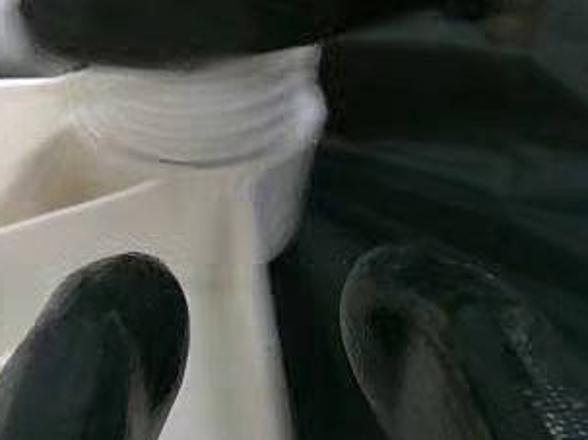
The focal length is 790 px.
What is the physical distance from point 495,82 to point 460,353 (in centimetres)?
18.0

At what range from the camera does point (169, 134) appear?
15.7 centimetres

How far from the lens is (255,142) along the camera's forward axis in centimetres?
15.9

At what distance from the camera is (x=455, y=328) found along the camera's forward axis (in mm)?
74

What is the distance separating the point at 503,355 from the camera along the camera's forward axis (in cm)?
7.0

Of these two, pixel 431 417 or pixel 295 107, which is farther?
pixel 295 107

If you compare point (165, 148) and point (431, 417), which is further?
point (165, 148)

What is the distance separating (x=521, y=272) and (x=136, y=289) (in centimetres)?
11.5

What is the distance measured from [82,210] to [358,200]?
0.066 metres

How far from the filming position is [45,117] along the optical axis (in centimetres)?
17.0

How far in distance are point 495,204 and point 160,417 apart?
0.428 ft

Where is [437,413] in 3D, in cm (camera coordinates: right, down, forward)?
(1.3, 1.7, 7.2)

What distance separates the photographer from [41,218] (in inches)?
6.53

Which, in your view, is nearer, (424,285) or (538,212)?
(424,285)

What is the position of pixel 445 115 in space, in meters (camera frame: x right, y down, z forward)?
(0.041, -0.029, 0.222)

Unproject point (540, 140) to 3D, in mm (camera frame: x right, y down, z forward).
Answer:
(65, -21, 218)

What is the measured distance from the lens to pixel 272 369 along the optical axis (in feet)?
0.470

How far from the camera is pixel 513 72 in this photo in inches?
9.59

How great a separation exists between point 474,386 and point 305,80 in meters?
0.108

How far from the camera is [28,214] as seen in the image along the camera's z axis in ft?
0.572
